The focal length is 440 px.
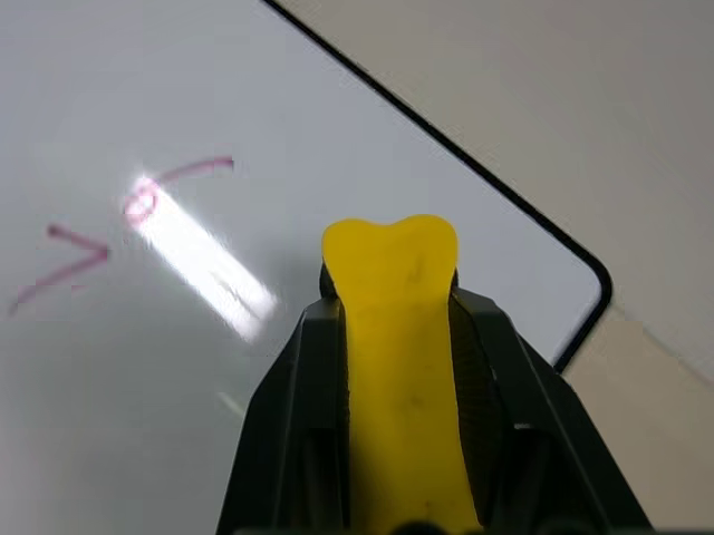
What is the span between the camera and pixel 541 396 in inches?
2.56

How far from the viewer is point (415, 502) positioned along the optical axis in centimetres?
7.7

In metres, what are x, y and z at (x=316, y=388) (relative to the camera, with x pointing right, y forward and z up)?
(-0.005, 0.066, -0.018)

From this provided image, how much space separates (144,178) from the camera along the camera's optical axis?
16.1 cm

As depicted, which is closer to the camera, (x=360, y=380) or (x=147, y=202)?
(x=360, y=380)

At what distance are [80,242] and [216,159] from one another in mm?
56

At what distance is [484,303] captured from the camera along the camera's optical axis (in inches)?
3.52

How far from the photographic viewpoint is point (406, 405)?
8.5cm

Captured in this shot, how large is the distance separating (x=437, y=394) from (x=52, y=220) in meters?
0.147

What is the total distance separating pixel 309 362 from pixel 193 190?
11.2 cm

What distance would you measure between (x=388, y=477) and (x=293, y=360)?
0.092ft

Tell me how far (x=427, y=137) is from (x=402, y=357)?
11.1cm

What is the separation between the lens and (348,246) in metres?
0.104

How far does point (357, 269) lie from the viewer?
0.101m

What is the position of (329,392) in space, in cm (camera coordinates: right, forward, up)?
(-0.3, 6.4, -1.8)

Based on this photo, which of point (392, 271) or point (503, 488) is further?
point (392, 271)

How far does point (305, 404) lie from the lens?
0.209 feet

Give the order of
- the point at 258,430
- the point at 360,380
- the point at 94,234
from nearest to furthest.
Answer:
the point at 258,430 → the point at 360,380 → the point at 94,234

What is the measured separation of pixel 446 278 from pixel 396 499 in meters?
0.048

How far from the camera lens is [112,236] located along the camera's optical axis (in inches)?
6.04

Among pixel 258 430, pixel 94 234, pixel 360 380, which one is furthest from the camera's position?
pixel 94 234

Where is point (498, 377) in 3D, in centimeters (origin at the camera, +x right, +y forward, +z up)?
(2.2, 6.7, -1.7)
